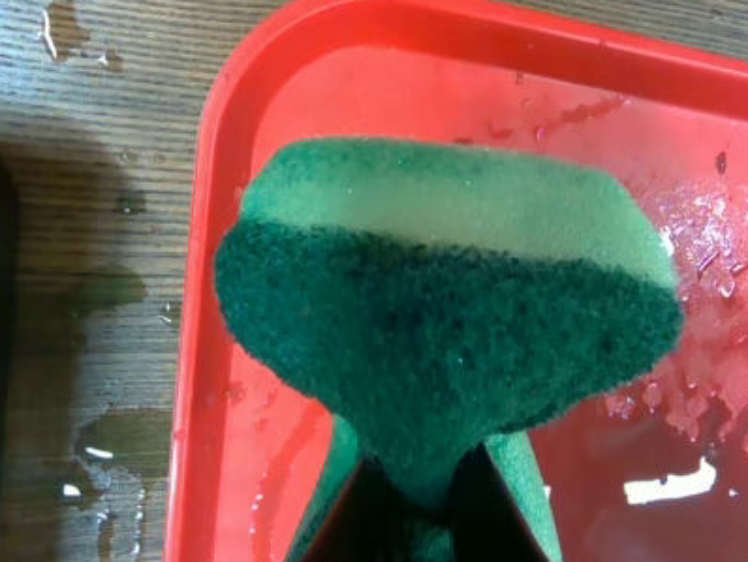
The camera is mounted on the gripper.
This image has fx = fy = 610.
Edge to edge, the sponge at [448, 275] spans 4.8 cm.
